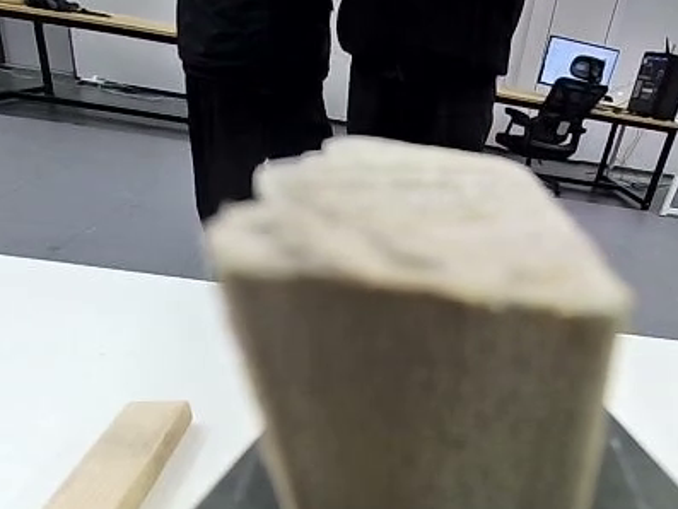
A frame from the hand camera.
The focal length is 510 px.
**which is deeper the spot at pixel (467, 473) or the spot at pixel (89, 282)**
The spot at pixel (89, 282).

**camera to the spot at pixel (508, 427) distance pls
Measure in centimetres.**
About 4.8 centimetres.

**Range to the spot at pixel (480, 385) (centimetres)?**
About 4.7 centimetres.

**Depth of the thick pale wooden leg at (415, 419) from the viewer (centimetres)?**
About 4.9 centimetres.

**In three-dimensional space, how far apart are the spot at pixel (508, 427) and the thick pale wooden leg at (415, 419) (centimetres)?**
About 0.9 centimetres.

**Straight-line distance, the spot at pixel (480, 385) to the spot at pixel (315, 414) (centimetres)?**
About 1.7 centimetres.

**Give me the range from the camera to the spot at pixel (315, 414). Measure in centimetres.**
About 5.0 centimetres.

